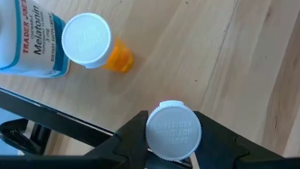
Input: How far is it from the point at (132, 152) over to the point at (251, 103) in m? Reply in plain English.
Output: Around 0.273 m, point to point.
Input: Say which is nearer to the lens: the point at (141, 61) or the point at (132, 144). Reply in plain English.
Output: The point at (132, 144) is closest.
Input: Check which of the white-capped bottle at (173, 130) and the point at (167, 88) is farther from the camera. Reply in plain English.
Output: I'd go with the point at (167, 88).
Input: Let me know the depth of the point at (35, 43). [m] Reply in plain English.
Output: I'd say 0.118 m.
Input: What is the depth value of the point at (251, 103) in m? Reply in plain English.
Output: 0.278 m or so.
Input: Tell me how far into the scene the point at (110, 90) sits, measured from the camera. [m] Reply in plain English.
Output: About 0.154 m.
